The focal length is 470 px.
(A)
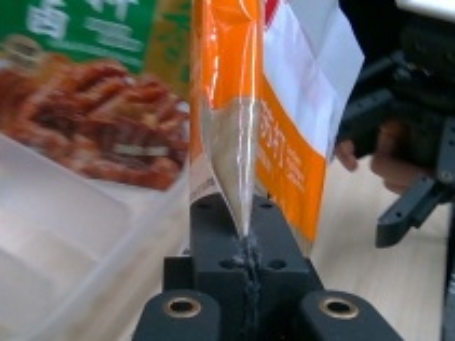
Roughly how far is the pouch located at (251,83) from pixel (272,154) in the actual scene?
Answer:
5 cm
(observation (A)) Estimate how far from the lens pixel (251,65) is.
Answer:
10 cm
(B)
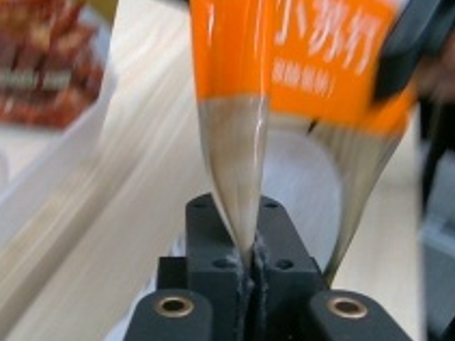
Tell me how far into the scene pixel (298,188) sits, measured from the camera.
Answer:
17 cm
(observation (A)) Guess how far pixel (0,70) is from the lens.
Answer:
30 cm
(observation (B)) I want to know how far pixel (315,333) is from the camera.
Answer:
7 cm
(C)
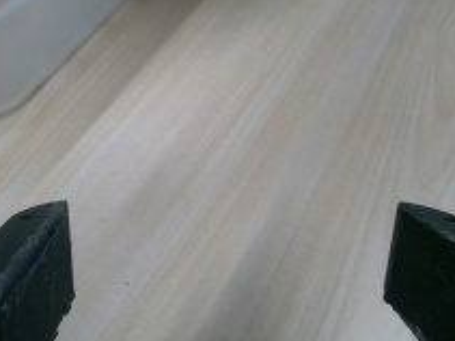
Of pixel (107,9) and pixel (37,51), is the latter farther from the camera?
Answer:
no
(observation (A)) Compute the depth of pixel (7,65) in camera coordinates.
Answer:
30 cm
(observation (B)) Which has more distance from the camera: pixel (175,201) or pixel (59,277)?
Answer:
pixel (175,201)
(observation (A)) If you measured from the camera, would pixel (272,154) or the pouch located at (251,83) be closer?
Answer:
the pouch located at (251,83)
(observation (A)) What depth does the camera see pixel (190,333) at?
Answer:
6 cm
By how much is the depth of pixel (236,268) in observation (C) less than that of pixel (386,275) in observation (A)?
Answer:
24 cm
